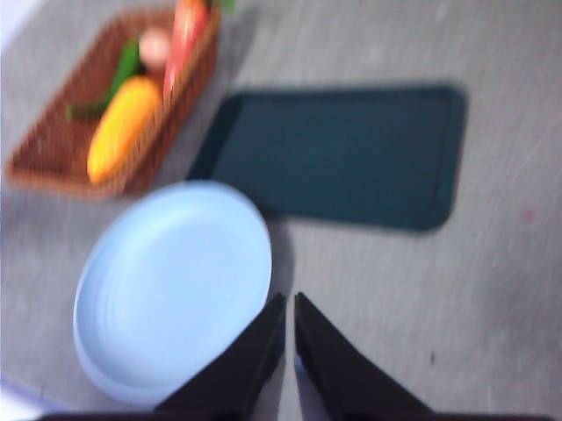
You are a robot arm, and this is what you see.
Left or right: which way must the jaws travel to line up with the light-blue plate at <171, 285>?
left
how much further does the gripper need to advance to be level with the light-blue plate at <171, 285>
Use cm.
roughly 22 centimeters
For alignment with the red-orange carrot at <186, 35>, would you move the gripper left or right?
left
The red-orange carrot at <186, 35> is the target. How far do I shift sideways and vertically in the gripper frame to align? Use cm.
left 12 centimeters, then up 9 centimeters
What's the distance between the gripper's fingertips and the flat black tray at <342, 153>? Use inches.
roughly 11 inches
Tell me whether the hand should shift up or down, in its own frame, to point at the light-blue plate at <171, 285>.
down
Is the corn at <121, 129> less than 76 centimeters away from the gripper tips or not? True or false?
true
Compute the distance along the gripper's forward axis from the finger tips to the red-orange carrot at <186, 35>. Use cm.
roughly 39 centimeters
